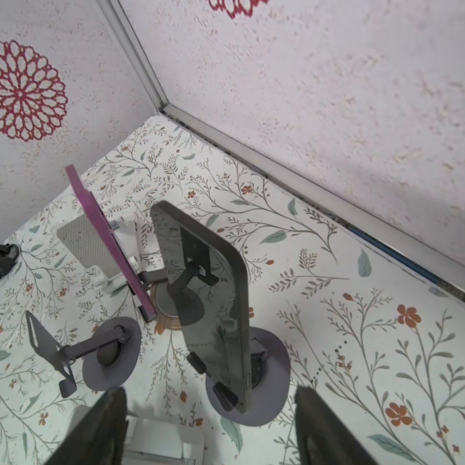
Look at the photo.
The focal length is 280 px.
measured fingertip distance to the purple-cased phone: 6.1 inches.
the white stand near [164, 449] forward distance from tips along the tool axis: 3.1 inches.
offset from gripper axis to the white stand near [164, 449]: 1.5 inches to the left, then 6.7 inches down.
